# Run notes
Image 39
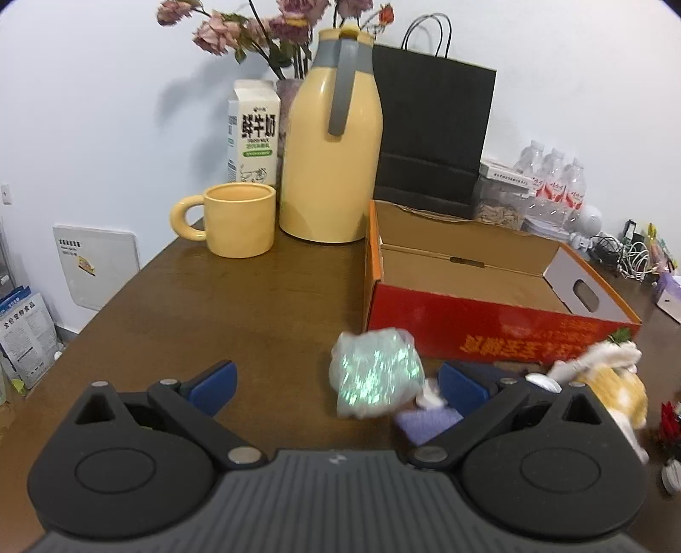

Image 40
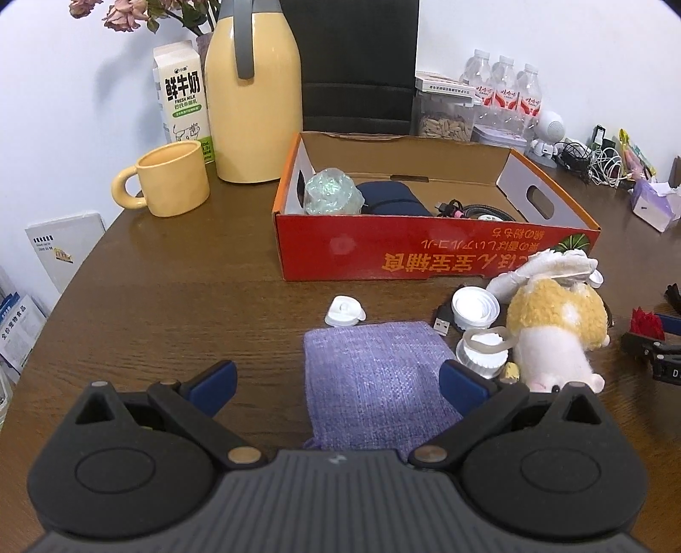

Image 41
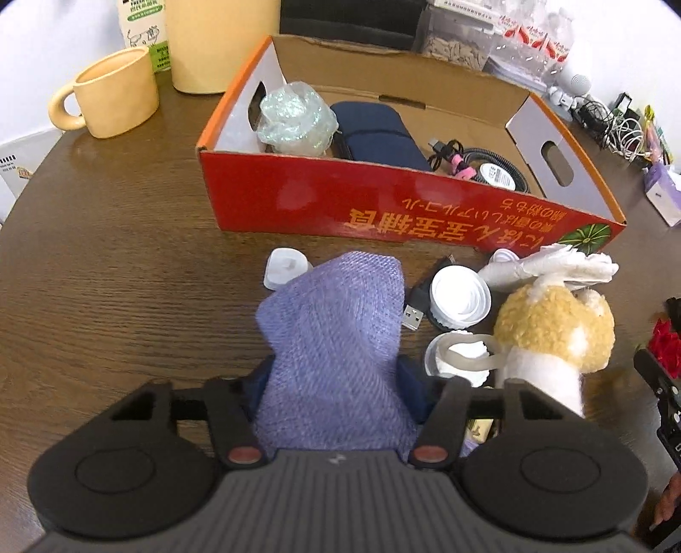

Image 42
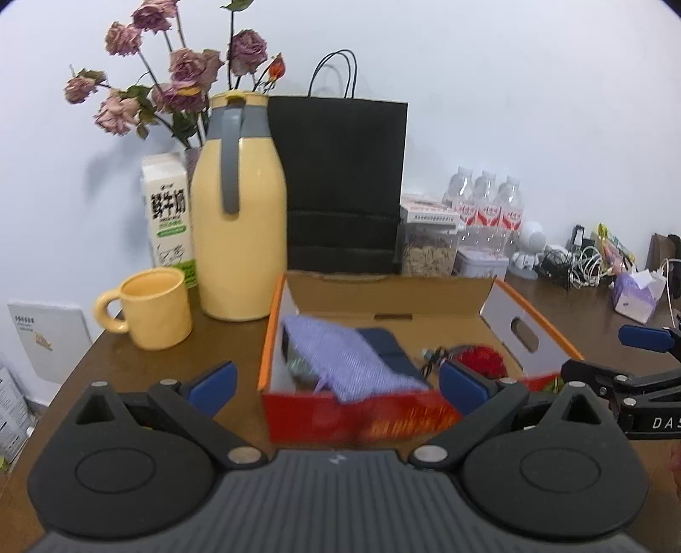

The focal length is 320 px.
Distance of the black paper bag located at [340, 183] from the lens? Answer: Around 512 mm.
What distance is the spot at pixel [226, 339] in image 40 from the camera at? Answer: It's 235 mm away.
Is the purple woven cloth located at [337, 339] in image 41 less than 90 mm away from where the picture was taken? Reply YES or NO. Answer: NO
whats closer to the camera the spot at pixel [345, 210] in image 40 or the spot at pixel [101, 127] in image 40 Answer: The spot at pixel [345, 210] in image 40.
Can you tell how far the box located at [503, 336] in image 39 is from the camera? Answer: The depth is 250 mm.
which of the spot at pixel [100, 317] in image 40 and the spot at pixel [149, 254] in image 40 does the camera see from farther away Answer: The spot at pixel [149, 254] in image 40, it's more distant.
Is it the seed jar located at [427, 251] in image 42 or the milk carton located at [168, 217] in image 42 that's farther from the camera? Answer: That would be the seed jar.
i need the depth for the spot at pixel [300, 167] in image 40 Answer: 351 mm from the camera.
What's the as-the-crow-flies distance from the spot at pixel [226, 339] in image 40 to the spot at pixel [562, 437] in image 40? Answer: About 228 mm, straight-line.
